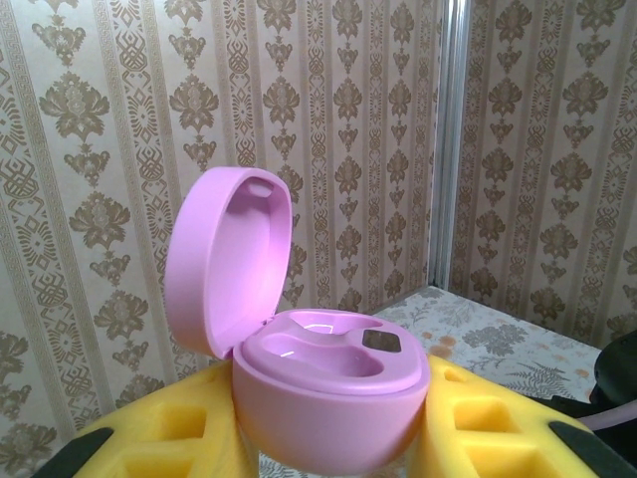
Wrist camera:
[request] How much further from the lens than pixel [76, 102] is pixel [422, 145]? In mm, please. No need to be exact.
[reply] 411
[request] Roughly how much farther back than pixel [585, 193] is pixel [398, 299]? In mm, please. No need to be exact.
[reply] 212
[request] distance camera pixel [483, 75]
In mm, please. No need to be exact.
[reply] 791
